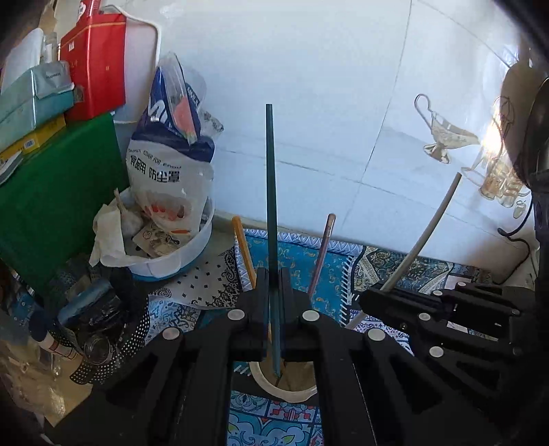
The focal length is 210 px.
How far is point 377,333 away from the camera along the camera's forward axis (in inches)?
2.53

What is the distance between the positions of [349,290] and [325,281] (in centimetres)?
4.8

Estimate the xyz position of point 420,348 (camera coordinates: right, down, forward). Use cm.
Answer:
(6.4, 5.6, 6.4)

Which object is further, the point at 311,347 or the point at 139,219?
the point at 139,219

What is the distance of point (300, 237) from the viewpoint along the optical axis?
357mm

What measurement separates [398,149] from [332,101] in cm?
11.1

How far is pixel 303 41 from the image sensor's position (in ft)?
0.595

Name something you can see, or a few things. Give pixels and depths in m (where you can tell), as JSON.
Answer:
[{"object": "grey chopstick", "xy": [425, 237]}, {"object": "orange chopstick", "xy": [244, 250], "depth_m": 0.180}, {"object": "cream cup", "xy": [292, 389], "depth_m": 0.159}, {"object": "dark green chopstick", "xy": [270, 192]}, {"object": "red tin", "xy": [93, 65]}, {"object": "black perforated basket", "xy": [132, 337], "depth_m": 0.202}]

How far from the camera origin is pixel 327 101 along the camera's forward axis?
22.8 centimetres

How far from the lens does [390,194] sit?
0.288m

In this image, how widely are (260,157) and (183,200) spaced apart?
130mm

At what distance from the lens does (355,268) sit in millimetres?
380

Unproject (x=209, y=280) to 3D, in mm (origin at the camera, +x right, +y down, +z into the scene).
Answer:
(-106, 96, 320)

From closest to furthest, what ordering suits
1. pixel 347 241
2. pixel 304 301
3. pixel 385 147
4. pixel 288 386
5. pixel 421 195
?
pixel 304 301 → pixel 288 386 → pixel 385 147 → pixel 421 195 → pixel 347 241

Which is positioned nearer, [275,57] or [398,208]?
[275,57]

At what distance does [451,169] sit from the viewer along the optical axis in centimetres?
22.8

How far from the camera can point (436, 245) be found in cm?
32.2

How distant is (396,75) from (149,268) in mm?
394
